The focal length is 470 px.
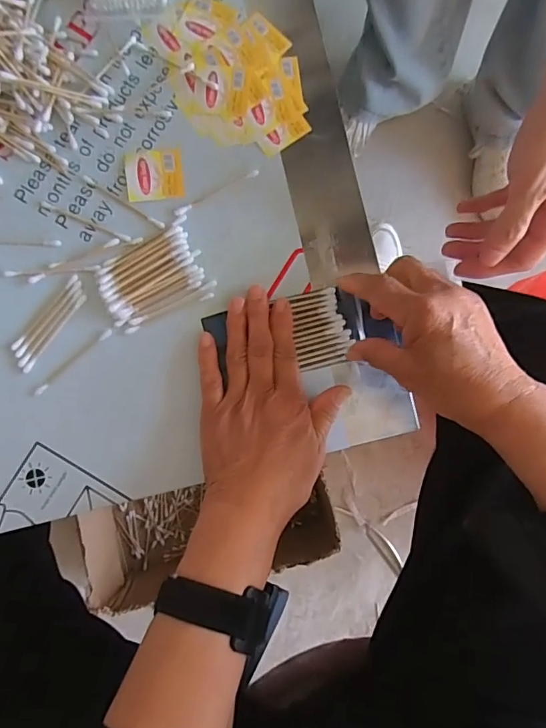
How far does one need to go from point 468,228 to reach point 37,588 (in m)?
0.532

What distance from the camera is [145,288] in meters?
0.356

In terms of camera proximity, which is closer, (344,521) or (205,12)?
(205,12)

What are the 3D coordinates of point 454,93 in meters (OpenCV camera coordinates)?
(0.340, -0.506, 0.879)

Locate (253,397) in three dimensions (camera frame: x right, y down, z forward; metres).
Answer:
(-0.014, 0.024, 0.338)

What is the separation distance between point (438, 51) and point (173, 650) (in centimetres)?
85.5

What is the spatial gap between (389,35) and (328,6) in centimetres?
31.7

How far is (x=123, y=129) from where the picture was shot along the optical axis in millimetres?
368

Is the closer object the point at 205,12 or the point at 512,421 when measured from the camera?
the point at 512,421

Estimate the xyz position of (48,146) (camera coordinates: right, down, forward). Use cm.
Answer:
(-17.2, -16.7, 36.1)

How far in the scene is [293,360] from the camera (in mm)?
351

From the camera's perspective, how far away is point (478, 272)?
1.177 feet

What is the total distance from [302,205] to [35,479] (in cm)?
29.5

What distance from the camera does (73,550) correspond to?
0.643 m

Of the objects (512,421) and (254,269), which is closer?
(512,421)

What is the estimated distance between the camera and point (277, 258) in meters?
0.372

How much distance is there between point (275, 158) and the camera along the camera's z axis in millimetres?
375

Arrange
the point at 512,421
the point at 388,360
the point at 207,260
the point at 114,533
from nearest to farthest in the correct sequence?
the point at 512,421
the point at 388,360
the point at 207,260
the point at 114,533

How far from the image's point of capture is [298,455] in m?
0.329

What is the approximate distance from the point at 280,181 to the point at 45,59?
0.192 m

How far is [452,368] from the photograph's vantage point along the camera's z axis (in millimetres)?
286

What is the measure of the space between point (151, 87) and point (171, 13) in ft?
0.201

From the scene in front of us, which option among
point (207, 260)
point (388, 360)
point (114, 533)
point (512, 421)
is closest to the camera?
point (512, 421)
